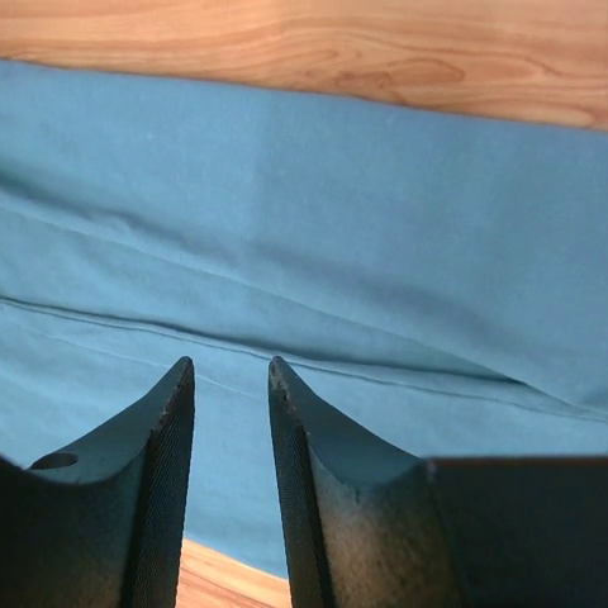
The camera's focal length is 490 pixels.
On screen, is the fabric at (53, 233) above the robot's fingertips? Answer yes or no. Yes.
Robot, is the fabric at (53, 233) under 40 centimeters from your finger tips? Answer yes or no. Yes.
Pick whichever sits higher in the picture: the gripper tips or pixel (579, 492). The gripper tips.
